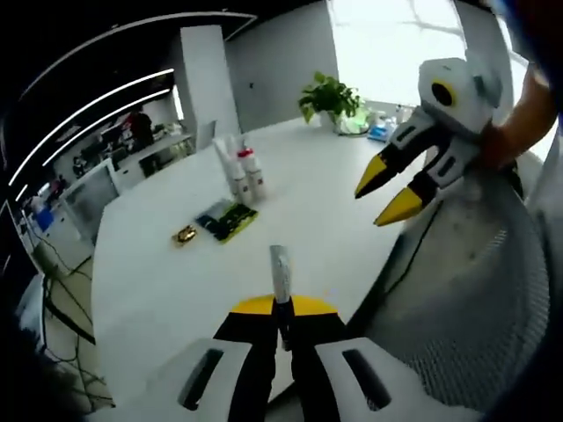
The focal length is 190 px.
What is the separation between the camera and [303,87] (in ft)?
7.785

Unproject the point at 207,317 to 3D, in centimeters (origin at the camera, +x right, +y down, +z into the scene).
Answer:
(-12.2, 16.7, 23.9)

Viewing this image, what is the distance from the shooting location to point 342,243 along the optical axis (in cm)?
33.2

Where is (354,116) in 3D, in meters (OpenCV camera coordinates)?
(0.457, -0.626, 1.065)

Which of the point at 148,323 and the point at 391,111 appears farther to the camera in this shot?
the point at 391,111

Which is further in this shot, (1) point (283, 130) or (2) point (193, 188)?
(1) point (283, 130)

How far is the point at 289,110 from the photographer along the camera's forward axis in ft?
9.088

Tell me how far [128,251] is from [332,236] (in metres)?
0.532

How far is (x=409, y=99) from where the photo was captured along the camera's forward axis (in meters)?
1.564

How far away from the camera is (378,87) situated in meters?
1.732

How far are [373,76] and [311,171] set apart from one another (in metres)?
2.152

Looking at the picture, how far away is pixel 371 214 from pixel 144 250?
56.4cm

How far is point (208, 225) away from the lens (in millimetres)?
418

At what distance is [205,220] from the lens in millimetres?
435

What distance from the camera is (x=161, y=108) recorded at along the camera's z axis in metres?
4.106

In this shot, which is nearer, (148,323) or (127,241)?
(148,323)

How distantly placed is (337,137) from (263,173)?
51.4 cm

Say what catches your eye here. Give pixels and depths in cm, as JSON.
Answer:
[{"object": "white table", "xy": [158, 290], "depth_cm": 28.0}, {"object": "potted plant", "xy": [330, 95], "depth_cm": 92.6}]
